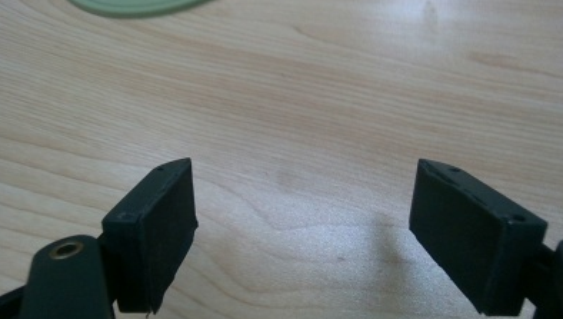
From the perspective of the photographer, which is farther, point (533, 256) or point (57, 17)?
point (57, 17)

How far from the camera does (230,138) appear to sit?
0.474 ft

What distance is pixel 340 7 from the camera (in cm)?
17.8

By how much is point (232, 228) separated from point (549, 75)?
16.3cm

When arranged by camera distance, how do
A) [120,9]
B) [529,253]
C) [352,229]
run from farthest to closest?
[120,9] → [352,229] → [529,253]

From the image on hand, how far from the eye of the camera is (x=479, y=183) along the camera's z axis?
0.258 ft

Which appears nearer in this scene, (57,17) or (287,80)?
(287,80)

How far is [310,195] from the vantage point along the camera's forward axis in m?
0.130

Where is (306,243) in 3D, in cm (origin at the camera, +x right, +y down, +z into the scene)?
(1.0, 3.3, 12.2)

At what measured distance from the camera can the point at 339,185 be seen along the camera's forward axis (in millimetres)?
131

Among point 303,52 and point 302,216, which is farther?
point 303,52

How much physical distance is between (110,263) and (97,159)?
0.096 m

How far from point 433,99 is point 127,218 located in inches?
5.45

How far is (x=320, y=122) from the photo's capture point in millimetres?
145

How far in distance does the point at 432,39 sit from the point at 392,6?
0.031 metres

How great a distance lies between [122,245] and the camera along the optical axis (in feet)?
0.212

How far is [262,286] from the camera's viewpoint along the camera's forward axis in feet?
0.379

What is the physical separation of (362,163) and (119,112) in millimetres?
122

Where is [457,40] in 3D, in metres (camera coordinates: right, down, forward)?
(0.091, -0.061, 0.161)

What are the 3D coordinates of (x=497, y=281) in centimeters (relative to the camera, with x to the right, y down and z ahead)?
(4.7, 2.6, 6.7)

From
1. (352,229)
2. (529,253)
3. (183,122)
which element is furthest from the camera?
(183,122)

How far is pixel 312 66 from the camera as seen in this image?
0.525 feet

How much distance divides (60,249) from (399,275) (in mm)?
106
